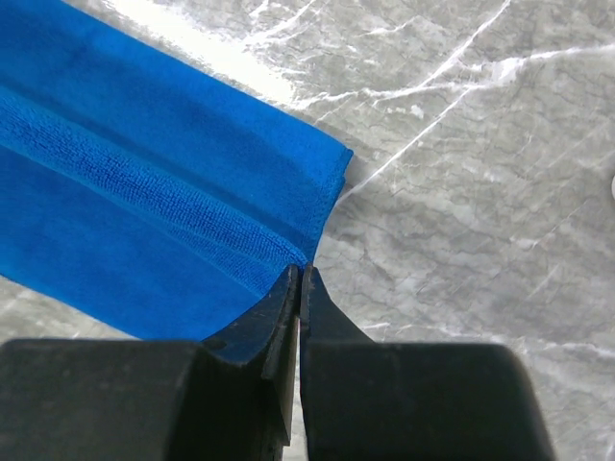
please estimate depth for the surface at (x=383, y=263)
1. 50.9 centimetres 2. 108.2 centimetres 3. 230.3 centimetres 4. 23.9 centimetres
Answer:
4
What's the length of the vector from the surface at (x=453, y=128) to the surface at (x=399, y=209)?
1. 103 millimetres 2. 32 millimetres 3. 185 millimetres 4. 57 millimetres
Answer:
4
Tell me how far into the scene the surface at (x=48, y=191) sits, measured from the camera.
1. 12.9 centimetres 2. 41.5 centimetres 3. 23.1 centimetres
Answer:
3
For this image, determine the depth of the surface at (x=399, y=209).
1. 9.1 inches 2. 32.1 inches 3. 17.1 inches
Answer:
1
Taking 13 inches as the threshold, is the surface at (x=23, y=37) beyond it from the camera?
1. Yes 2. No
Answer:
2
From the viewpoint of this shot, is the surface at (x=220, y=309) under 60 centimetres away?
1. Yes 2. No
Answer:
1
